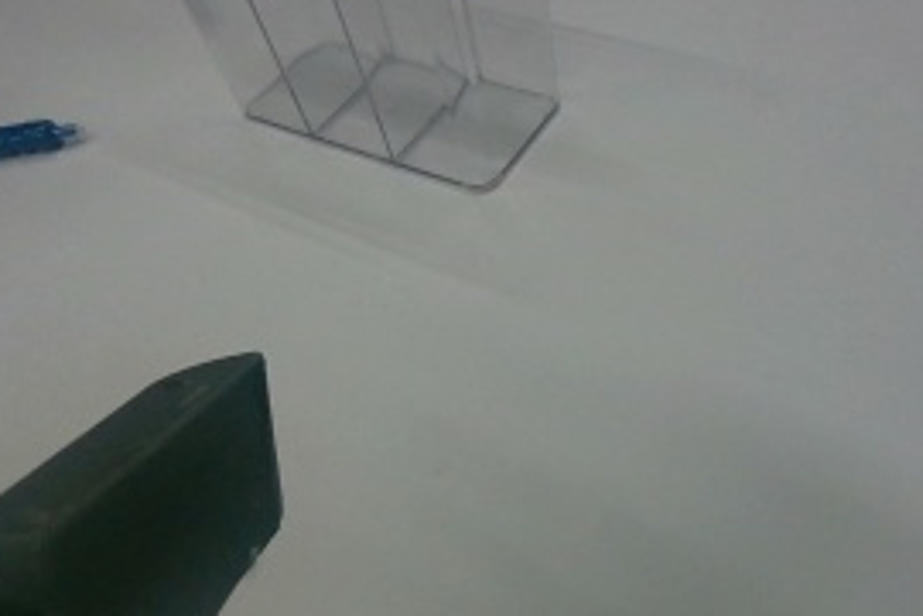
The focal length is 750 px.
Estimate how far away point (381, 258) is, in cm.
25.8
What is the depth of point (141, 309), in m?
0.253
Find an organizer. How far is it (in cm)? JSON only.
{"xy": [374, 22], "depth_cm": 22.9}
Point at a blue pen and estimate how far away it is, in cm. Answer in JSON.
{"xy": [39, 135], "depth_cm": 30.4}
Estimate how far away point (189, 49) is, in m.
0.349
